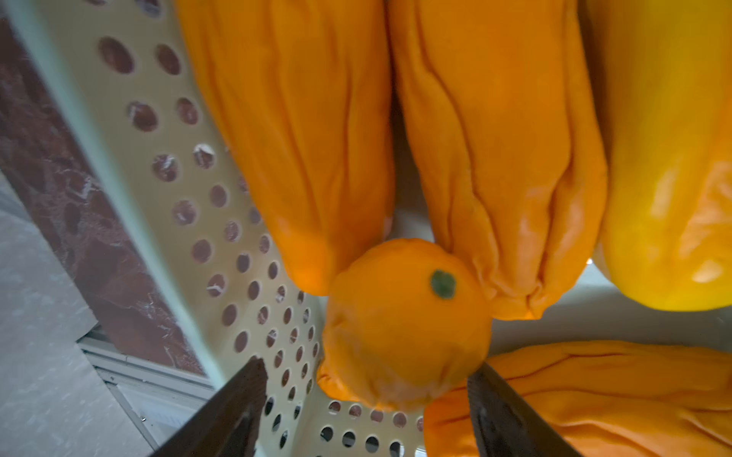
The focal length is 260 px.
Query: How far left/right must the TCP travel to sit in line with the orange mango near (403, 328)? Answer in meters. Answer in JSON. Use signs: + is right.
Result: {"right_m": 0.011}
